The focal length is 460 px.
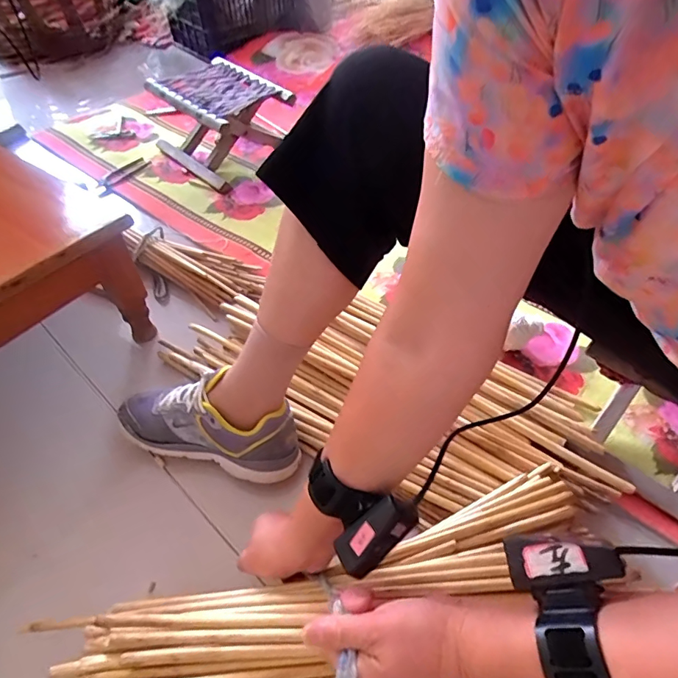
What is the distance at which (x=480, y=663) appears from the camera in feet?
0.973

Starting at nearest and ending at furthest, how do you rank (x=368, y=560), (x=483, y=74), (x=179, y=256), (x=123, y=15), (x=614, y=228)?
(x=483, y=74) → (x=614, y=228) → (x=368, y=560) → (x=179, y=256) → (x=123, y=15)

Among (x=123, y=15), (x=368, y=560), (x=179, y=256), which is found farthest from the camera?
(x=123, y=15)

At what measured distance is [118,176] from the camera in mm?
1032

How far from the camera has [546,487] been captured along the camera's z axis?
1.588ft

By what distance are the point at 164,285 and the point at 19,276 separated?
0.318 meters

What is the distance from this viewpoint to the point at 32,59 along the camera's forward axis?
142.8cm

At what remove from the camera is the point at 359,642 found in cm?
32.3

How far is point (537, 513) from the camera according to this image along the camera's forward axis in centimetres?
45.8

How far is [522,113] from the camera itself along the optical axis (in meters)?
0.211

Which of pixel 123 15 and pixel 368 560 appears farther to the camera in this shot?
pixel 123 15

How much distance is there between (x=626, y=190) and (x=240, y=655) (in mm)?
440

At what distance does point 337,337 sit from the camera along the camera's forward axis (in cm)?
68.5

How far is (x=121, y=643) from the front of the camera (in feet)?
1.247

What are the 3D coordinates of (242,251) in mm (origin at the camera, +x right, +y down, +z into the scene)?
(-187, -169, 885)

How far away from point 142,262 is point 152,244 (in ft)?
0.128

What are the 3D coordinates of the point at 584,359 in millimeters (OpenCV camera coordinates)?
(381, 31, 709)

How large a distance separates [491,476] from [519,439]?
65mm

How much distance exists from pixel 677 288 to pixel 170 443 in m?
0.559

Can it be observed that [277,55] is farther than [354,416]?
Yes

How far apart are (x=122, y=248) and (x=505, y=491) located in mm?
569

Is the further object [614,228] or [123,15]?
[123,15]

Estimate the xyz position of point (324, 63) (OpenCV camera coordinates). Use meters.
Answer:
(-0.050, -0.957, 1.587)
